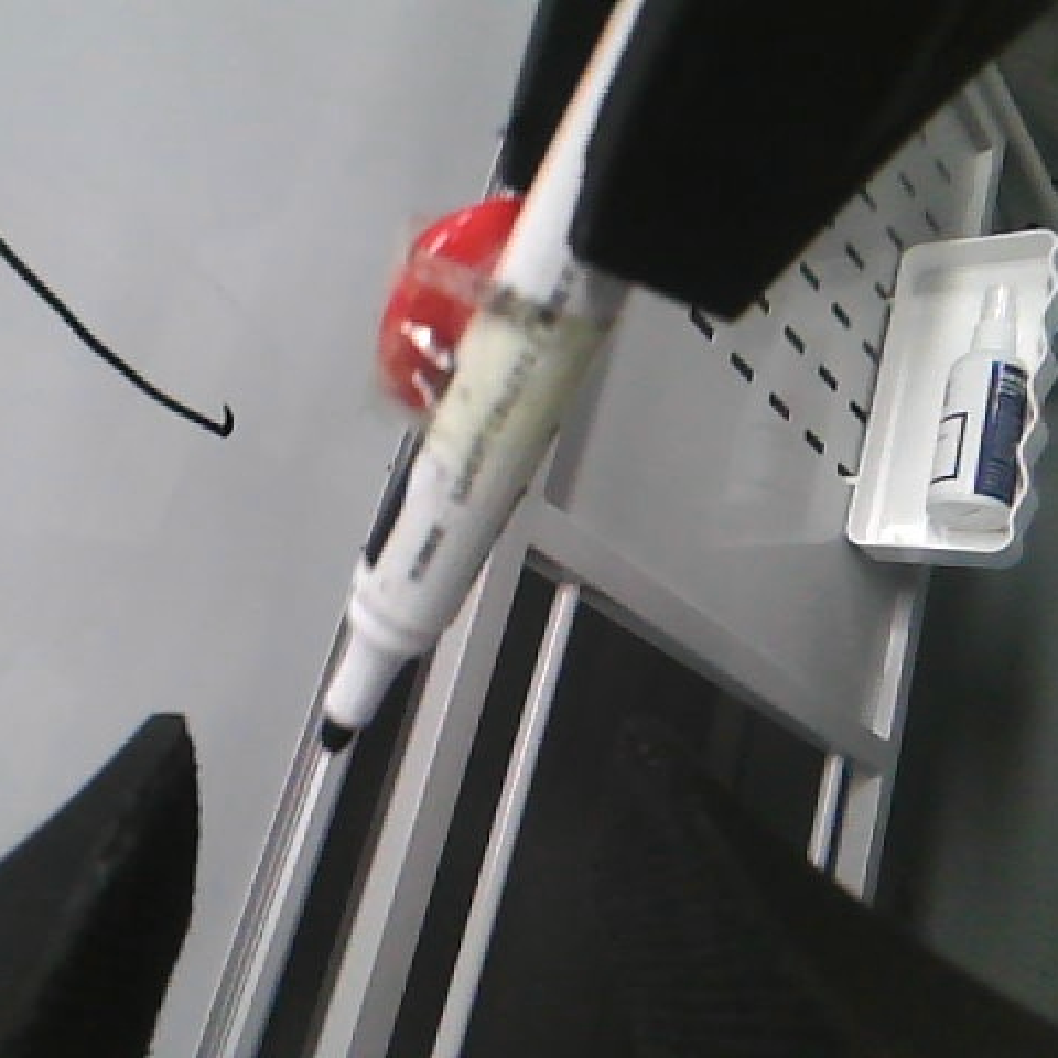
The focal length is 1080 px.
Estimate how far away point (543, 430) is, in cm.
12.2
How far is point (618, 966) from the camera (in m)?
0.107
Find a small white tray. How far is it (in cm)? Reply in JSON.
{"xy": [942, 281], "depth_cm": 64.3}
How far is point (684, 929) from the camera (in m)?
0.089
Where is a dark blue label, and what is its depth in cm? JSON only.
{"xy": [1006, 408], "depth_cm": 57.1}
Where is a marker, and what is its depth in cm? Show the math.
Location: (530, 342)
Edges: (456, 362), (562, 411)
Size in pixels = sqrt((562 - 456)**2 + (411 - 362)**2) = 117 px
Real size ~ 1.3 cm
Distance from the camera = focal length * real size / size in pixels = 1080 * 1.3 / 117 = 12.0 cm
